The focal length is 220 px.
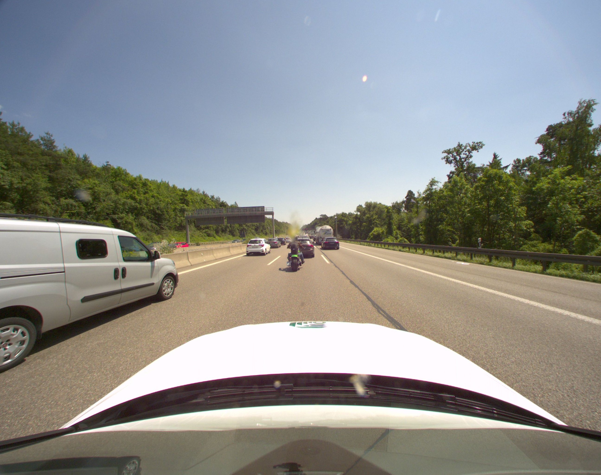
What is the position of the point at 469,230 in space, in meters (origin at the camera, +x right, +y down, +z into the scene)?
(23.67, -0.74, 32.39)

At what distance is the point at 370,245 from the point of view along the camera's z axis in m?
32.1

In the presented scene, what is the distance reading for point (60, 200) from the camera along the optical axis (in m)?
35.2

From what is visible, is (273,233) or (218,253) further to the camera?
(273,233)

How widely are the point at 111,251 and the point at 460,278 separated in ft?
32.3

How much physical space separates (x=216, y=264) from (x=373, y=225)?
58535 millimetres

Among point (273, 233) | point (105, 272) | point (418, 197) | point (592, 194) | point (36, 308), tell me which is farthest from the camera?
point (273, 233)

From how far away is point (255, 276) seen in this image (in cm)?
901

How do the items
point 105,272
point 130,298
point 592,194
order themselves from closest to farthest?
point 105,272 → point 130,298 → point 592,194

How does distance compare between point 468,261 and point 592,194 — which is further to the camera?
point 592,194

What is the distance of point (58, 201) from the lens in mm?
34973

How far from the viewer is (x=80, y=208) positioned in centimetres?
3587

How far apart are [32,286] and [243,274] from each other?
267 inches

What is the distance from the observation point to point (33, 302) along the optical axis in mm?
2948

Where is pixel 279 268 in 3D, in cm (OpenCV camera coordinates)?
(-127, 159, 1124)

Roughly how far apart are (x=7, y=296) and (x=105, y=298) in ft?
4.51

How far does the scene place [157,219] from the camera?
2153 inches

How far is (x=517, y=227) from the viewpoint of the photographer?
21996mm

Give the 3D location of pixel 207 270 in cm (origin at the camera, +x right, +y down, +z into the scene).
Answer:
(-483, 166, 1117)

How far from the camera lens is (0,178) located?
2639 centimetres

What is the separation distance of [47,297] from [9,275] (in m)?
0.52

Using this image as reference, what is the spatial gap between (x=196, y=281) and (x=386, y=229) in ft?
177
